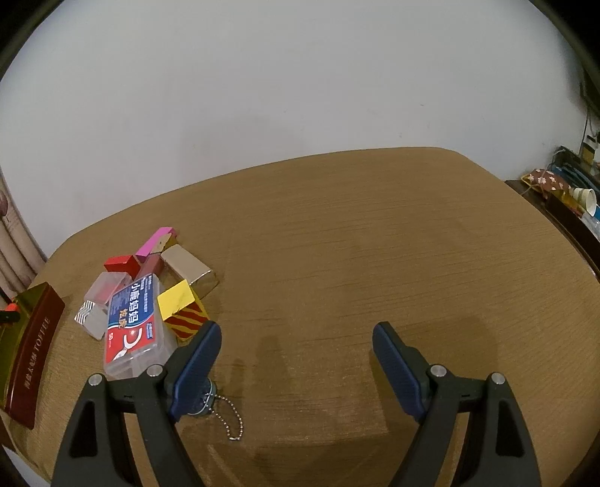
Give the pixel coordinates of a red block. (Use "skip" if it's out of view.) (x=122, y=264)
Where in the image do you see a beige box, and how far from the camera (in cm)? (Use "skip" if it's out of view.) (x=189, y=272), 18 cm
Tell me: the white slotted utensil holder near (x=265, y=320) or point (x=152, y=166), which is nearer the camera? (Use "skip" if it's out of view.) skip
60 cm: is point (x=195, y=224) farther than that from the camera? nope
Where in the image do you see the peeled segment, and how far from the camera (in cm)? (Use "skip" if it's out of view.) skip
I'd like the distance from the camera to the pink bar near (x=147, y=247). No need to be exact. (Use "skip" if it's out of view.) about 23 cm
